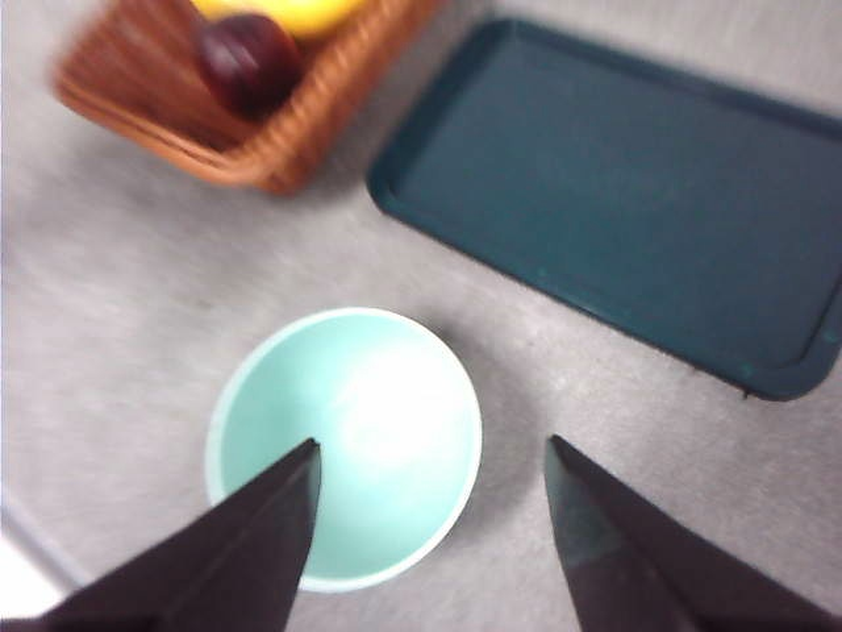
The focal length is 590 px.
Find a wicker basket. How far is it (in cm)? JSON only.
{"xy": [292, 142], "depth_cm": 32.1}
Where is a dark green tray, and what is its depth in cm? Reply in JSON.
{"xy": [619, 196], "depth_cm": 33.2}
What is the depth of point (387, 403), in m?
0.315
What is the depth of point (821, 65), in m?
0.341
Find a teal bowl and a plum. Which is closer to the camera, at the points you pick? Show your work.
Teal bowl: at (346, 440), depth ≈ 30.8 cm
Plum: at (246, 59), depth ≈ 35.4 cm
Depths: 30.8 < 35.4
Closer: teal bowl
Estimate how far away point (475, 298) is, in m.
0.329
